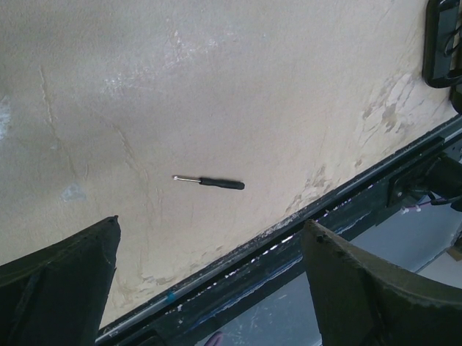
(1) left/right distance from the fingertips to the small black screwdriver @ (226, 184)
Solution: 0.7 cm to the right
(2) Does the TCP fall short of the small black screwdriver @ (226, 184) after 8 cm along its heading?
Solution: yes
